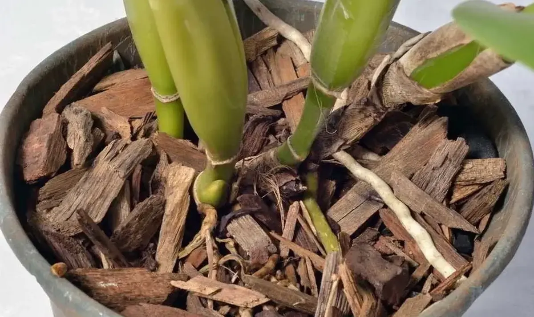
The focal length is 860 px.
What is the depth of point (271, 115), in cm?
28.3
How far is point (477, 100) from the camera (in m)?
0.273
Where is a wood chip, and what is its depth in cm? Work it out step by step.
Pixel: (384, 169)
Endpoints: (338, 223), (446, 118)
Size in pixels = sqrt((446 - 338)**2 + (223 - 118)**2) = 151 px
Real size ~ 4.6 cm
Depth = focal length * real size / size in pixels = 860 * 4.6 / 151 = 26.2 cm
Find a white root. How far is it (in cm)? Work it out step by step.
Pixel: (400, 213)
Endpoints: (342, 151), (462, 278)
Size in pixels = sqrt((462 - 342)**2 + (278 - 151)**2) = 175 px
Real size ~ 5.1 cm
Depth = focal length * real size / size in pixels = 860 * 5.1 / 175 = 25.1 cm
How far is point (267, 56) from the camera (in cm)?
30.4
